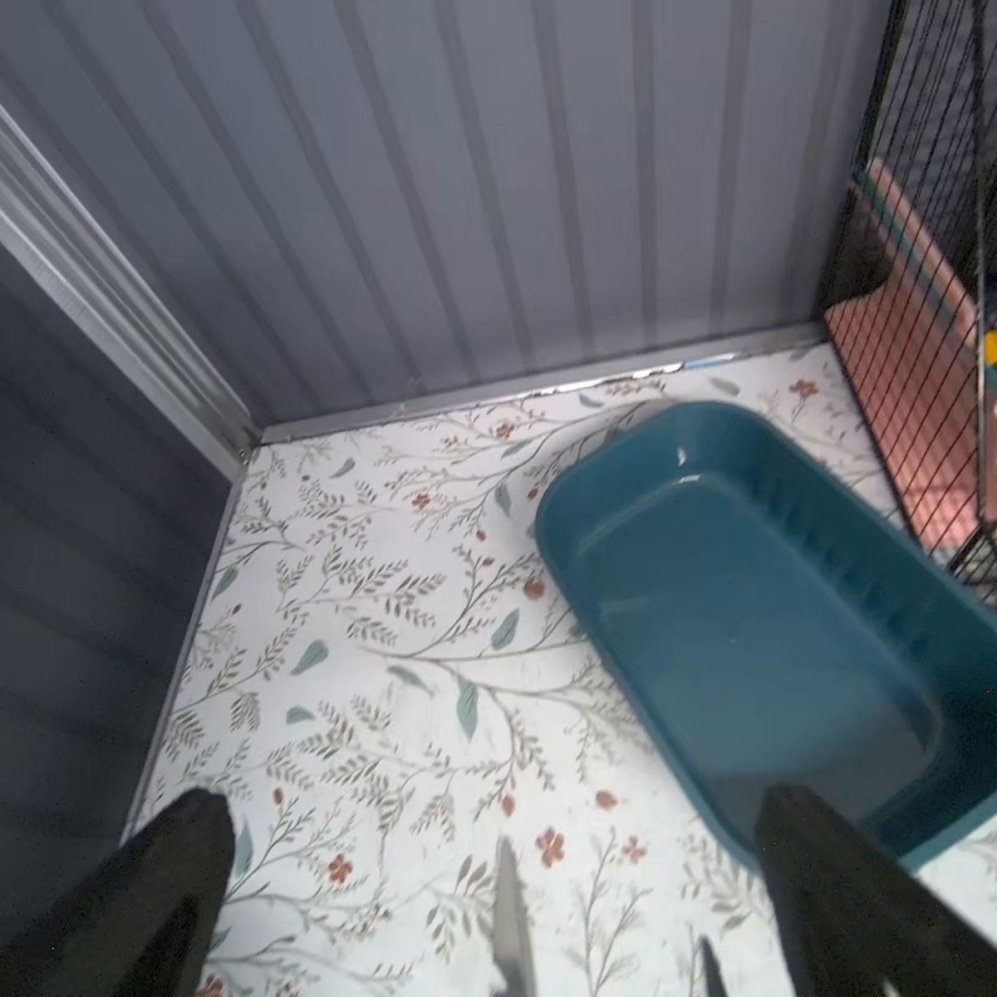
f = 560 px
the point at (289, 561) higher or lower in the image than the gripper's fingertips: higher
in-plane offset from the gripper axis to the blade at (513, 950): 1.4 cm right; 24.6 cm down
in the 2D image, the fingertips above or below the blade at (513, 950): above
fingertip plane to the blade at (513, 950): 10.0 cm
